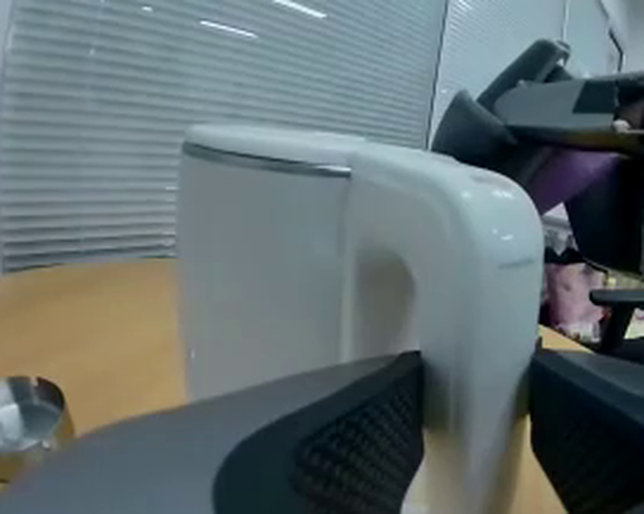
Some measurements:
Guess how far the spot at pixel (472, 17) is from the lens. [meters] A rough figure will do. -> 1.03
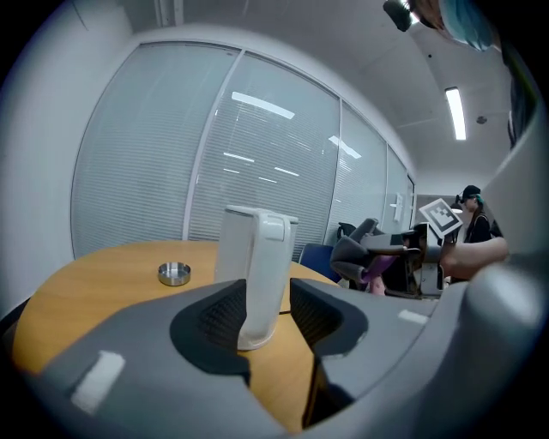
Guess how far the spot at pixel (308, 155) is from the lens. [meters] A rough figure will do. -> 0.97
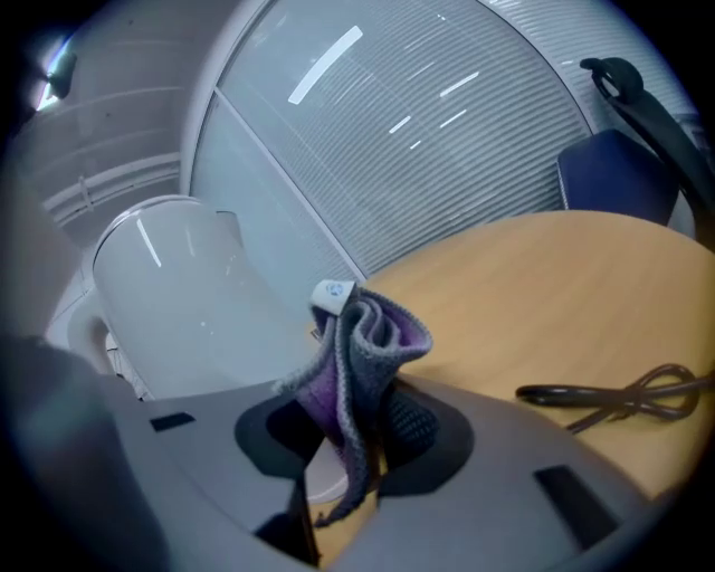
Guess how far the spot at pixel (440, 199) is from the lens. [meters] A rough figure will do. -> 0.50
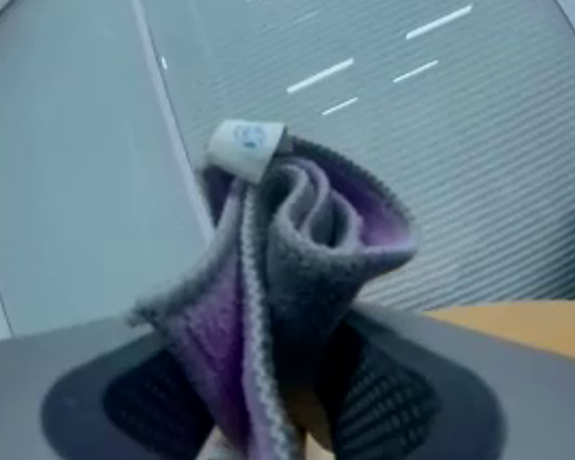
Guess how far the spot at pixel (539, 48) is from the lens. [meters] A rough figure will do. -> 0.59
